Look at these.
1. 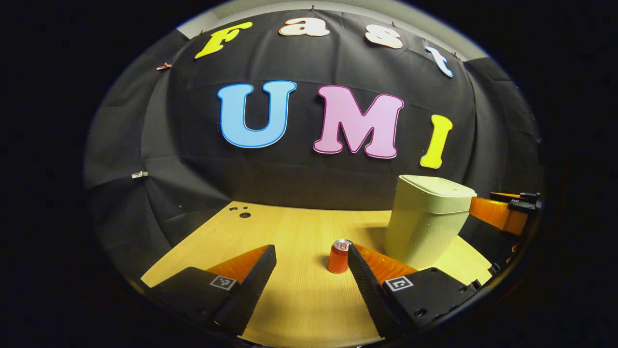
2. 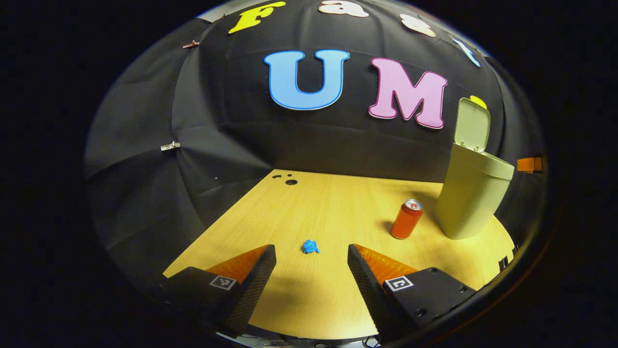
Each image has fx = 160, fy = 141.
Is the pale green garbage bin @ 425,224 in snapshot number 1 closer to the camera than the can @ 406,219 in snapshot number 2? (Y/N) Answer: Y.
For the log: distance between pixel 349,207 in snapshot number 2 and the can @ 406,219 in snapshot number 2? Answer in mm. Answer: 210
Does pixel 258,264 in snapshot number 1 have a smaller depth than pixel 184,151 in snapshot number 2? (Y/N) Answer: Y.
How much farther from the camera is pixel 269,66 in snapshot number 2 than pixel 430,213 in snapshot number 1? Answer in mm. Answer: 232
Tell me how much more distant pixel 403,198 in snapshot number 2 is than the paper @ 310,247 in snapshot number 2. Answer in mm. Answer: 220
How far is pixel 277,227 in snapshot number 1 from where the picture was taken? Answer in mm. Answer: 568
